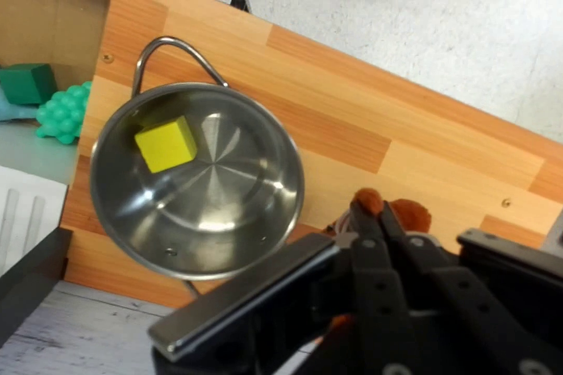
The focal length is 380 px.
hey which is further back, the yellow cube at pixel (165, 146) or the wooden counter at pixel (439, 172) The wooden counter.
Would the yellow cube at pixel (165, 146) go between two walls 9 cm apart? Yes.
